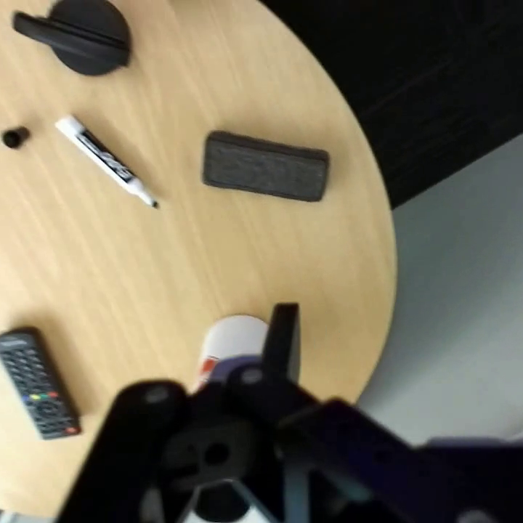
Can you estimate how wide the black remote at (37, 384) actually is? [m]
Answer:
0.05 meters
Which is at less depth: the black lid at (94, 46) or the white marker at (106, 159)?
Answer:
The black lid
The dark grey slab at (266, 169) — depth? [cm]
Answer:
54 centimeters
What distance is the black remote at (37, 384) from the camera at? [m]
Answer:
0.64 meters
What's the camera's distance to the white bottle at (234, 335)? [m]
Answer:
0.61 meters
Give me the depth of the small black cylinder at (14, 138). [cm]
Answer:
51 centimeters
